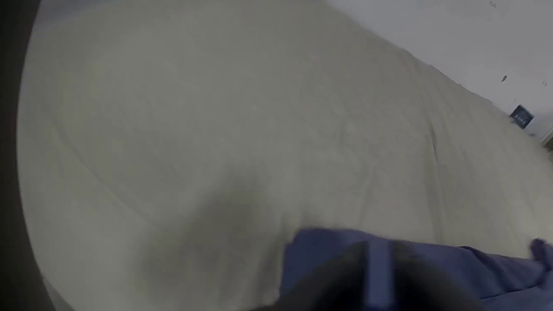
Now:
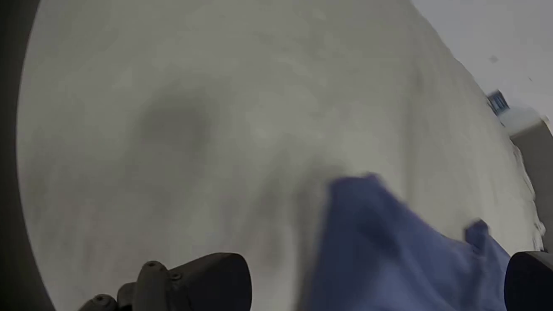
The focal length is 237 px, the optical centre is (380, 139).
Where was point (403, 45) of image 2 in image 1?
[411, 106]
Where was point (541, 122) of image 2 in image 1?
out of view
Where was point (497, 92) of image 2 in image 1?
[519, 107]
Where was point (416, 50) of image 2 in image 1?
[425, 104]
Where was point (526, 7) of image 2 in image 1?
[514, 18]
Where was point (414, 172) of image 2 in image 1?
[441, 211]
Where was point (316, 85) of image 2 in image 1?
[350, 168]
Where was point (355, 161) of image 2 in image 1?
[390, 214]
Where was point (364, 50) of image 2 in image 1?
[379, 127]
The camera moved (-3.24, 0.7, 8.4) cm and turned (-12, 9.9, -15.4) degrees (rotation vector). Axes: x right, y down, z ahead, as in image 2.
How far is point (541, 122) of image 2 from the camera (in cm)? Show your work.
Match in image 1: out of view, so can't triangulate
Depth ≈ 139.8 cm
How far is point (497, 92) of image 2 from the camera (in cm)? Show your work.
Match in image 1: (519, 107)
Lens distortion: too large to triangulate
Depth ≈ 136.7 cm
